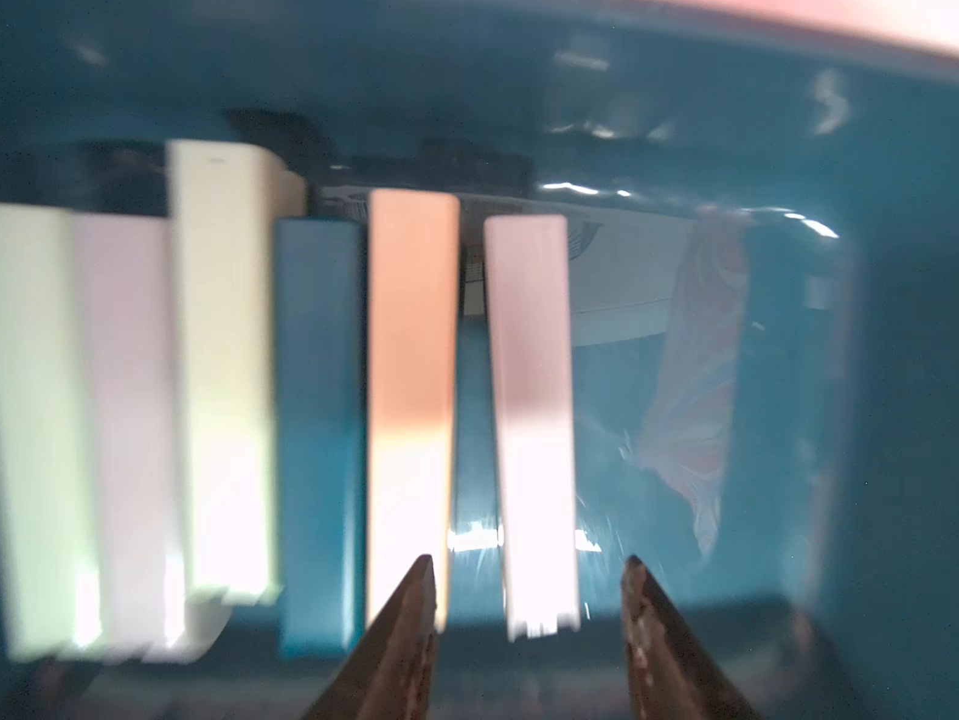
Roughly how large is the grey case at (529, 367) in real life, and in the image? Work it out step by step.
Actual size ≈ 13.9 cm
Edge pixels: (525, 215), (538, 636)
Size in pixels = sqrt((538 - 525)^2 + (636 - 215)^2) = 421 px
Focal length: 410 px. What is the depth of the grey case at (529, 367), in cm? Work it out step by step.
Distance from the camera = focal length * actual size / size in pixels = 410 * 13.9 / 421 = 13.5 cm
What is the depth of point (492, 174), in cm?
15.9
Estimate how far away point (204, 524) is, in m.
0.132
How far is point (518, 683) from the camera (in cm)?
18.4
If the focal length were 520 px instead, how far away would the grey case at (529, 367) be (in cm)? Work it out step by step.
Distance from the camera = focal length * actual size / size in pixels = 520 * 13.9 / 421 = 17.2 cm
